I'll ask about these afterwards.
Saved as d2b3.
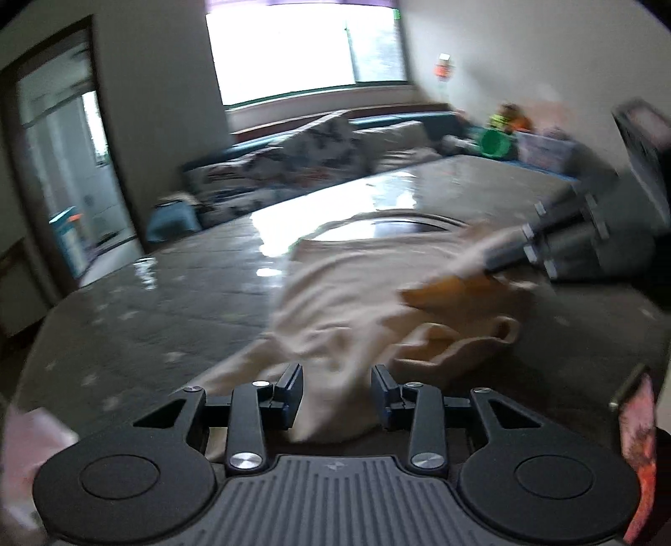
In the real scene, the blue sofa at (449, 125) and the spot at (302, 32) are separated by 163cm, point to point.
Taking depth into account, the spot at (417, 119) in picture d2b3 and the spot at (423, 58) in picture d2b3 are 108cm apart.
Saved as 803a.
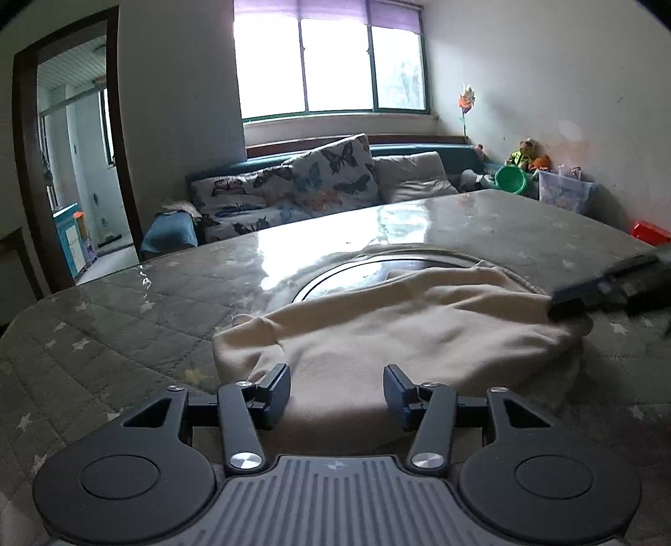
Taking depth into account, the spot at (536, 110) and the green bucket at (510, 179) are 65cm apart.
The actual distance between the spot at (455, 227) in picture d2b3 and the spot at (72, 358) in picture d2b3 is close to 59cm.
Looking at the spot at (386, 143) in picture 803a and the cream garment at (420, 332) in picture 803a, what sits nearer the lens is the cream garment at (420, 332) in picture 803a.
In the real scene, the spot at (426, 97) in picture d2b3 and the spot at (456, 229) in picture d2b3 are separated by 307cm, point to point.
